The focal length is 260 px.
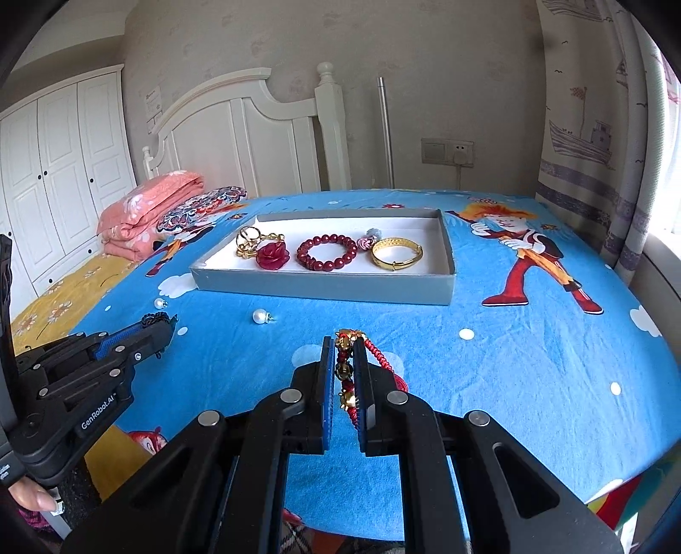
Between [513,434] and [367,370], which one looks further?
[513,434]

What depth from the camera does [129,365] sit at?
0.11 metres

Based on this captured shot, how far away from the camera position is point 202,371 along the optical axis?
191 mm

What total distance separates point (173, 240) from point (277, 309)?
1.319 ft

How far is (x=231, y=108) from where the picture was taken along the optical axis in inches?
36.01

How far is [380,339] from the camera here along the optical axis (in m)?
0.20

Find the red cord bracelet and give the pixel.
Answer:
[347, 366]

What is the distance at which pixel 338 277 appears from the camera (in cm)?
23.3

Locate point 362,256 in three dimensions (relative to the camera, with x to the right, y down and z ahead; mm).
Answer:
(24, -30, 312)

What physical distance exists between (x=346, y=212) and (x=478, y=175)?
0.63 meters

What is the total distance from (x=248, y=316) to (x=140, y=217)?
42.12 inches

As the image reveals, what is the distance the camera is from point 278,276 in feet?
0.82

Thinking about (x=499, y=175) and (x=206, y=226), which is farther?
(x=499, y=175)

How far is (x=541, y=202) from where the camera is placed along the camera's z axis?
475 mm

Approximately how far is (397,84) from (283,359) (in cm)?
89.7

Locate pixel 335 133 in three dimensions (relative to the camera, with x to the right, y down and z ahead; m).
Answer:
(-0.023, -0.513, 0.805)

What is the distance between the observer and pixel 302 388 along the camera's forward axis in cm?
8.3

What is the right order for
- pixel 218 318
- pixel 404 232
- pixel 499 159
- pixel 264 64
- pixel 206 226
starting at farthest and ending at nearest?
pixel 264 64, pixel 499 159, pixel 206 226, pixel 404 232, pixel 218 318
